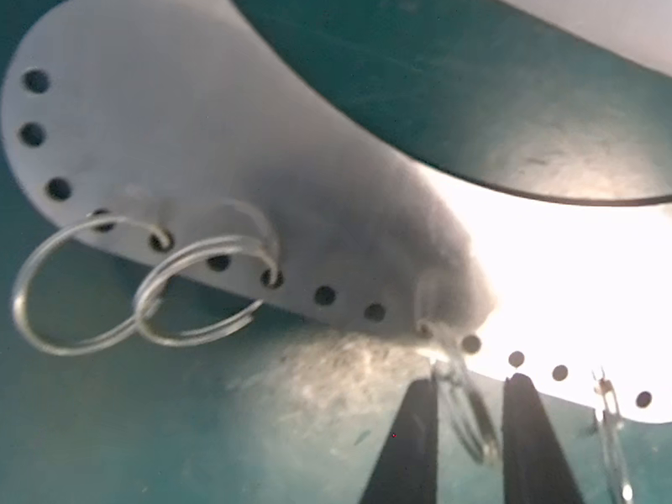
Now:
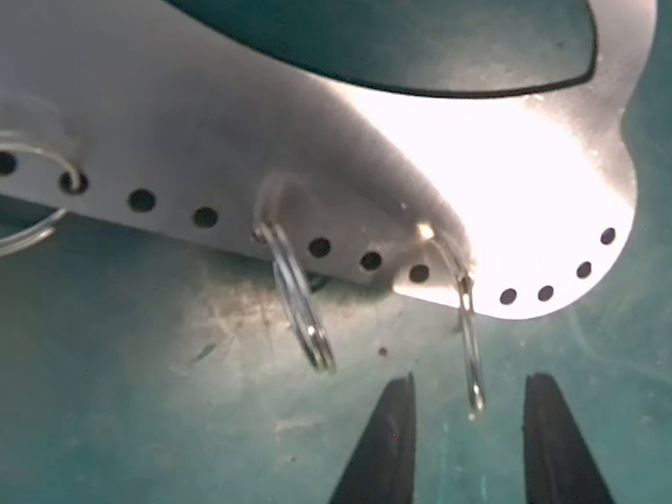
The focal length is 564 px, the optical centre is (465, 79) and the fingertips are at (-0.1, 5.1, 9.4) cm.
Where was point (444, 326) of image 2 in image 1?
[579, 426]
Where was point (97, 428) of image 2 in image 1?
out of view
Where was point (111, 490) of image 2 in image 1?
out of view
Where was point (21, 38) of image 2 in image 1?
[245, 156]
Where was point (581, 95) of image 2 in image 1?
out of view
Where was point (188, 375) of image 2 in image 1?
[346, 459]
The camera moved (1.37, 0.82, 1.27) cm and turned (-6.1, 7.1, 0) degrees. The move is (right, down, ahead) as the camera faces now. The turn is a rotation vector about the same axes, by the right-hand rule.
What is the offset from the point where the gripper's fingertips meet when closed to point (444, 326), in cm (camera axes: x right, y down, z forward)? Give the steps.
Match in image 1: (579, 426)
Lens distortion: small
Without the rotation = (579, 426) rotated by (6.1, -7.1, 0) degrees = (503, 343)
Shift in x = 503 - 444 = 59 px
Pixels from centre = 503 - 465 = 38 px
Depth = (focal length × move right - pixels from centre × move ahead) / shift = (564 × 1.37 - 38 × 1.27) / 59 = (772.68 - 48.26) / 59 = 724.42 / 59 = 12.3 cm
Right of the camera ≈ -0.5 cm
Down from the camera ≈ 5.0 cm
From the fingertips = (right, down, depth) - fingertips = (-0.5, 5.0, 12.3) - (-0.1, 5.1, 9.4) = (-0.4, -0.1, 2.9) cm
Would closing now pinch that exact spot? no
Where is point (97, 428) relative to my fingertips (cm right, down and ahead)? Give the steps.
Match in image 1: out of view, so can't triangulate
Depth ≈ 10.4 cm
Right of the camera ≈ -6.8 cm
Down from the camera ≈ 6.0 cm
From the fingertips = (right, down, depth) - fingertips = (-6.8, 6.0, 10.4) - (-0.1, 5.1, 9.4) = (-6.7, 0.9, 1.0) cm
Would closing now pinch that exact spot? no
